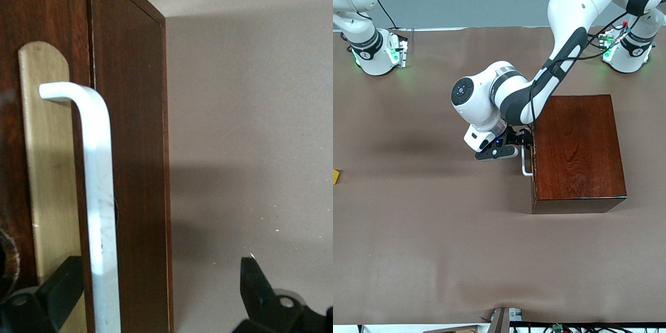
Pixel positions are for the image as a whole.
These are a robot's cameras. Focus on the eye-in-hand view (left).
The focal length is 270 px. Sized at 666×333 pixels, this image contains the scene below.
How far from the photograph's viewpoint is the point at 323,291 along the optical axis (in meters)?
0.228

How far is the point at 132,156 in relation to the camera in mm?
215

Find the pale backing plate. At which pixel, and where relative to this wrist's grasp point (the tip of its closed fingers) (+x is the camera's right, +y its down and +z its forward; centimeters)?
(48, 174), offset (-5.7, -6.0, -2.5)

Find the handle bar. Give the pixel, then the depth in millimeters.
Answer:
[101, 230], 131 millimeters

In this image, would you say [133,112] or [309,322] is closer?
[309,322]

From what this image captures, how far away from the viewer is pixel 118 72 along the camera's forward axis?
198mm

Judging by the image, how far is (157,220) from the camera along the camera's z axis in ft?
0.849

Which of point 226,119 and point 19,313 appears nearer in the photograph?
point 19,313

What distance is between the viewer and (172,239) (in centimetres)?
28.8

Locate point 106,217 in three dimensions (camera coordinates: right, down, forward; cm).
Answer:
(-2.9, 2.5, 13.3)

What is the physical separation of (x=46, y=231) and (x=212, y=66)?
0.199 m

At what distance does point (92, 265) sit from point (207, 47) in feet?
0.698

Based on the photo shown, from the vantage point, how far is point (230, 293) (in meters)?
0.266

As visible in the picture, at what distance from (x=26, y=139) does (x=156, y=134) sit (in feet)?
0.452

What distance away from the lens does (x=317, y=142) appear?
218mm

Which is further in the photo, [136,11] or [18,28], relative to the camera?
[136,11]

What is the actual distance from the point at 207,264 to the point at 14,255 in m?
0.194

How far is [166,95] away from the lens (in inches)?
10.70

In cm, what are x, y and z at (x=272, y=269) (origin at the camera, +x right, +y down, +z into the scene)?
(9.9, 9.6, 24.5)
